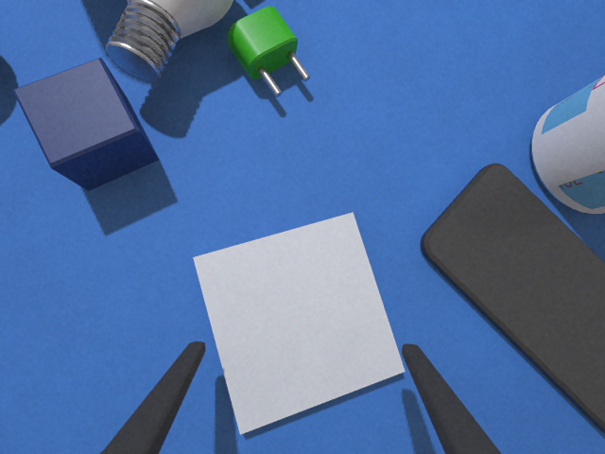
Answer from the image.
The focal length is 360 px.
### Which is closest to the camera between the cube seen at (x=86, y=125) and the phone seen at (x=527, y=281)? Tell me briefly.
The cube.

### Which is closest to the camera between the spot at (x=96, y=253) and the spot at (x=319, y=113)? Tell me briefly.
The spot at (x=96, y=253).

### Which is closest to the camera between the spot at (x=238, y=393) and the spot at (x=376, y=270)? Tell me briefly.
The spot at (x=238, y=393).

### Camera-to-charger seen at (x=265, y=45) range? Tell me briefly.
I'd estimate 188 mm.

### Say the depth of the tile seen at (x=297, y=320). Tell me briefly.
That's 180 mm.

